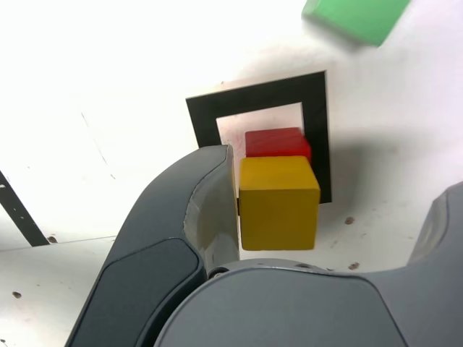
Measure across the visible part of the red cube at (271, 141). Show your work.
Actual size ~ 4.4 cm
Opposite edges: (245, 139), (309, 145)
Apparent size = sqrt((309 - 245)**2 + (145 - 139)**2) = 64 px
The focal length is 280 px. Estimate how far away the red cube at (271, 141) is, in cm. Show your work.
Depth = focal length * actual size / apparent size = 280 * 4.4 / 64 = 19.2 cm
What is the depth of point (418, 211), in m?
0.237
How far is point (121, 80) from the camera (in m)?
0.196
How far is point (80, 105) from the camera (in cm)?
20.5
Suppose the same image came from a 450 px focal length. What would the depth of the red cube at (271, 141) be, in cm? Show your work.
Depth = focal length * actual size / apparent size = 450 * 4.4 / 64 = 30.9 cm
